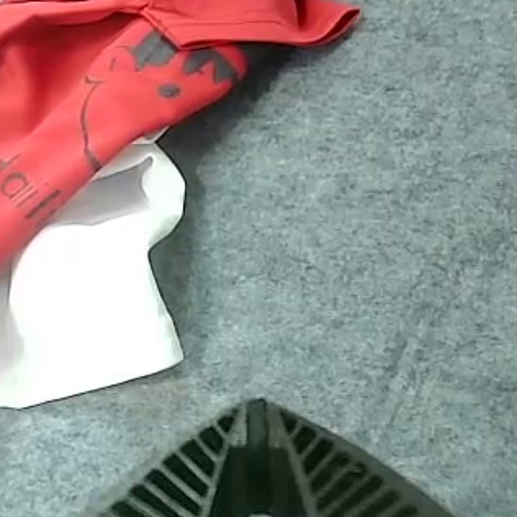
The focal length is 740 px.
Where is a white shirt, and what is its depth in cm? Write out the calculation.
Location: (79, 303)
Edge pixels: (31, 241), (155, 372)
Span in pixels = √((155 − 31)² + (372 − 241)²) = 180 px
Actual span ≈ 7.6 cm
Distance = focal length × actual span / span in pixels = 740 × 7.6 / 180 = 31.2 cm
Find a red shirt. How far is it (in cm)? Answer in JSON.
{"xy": [100, 82], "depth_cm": 33.3}
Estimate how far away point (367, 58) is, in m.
0.367
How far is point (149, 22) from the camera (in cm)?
34.8
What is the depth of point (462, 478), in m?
0.263
